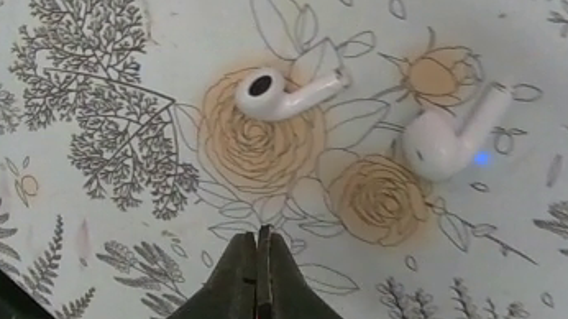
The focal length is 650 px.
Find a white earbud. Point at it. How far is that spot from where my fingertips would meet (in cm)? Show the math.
Where the fingertips would meet: at (258, 248), depth ≈ 14.9 cm
White earbud: at (437, 150), depth ≈ 16.6 cm
Ahead = object depth − fingertip depth = 16.6 − 14.9 = 1.7 cm
Right of the fingertips ≈ 4.6 cm
Down from the fingertips ≈ -2.3 cm
Total distance = √(ahead² + right² + down²) = √(1.7² + 4.6² + (-2.3)²) = 5.4 cm
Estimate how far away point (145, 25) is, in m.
0.20
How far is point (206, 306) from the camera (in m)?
0.10
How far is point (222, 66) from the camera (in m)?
0.19
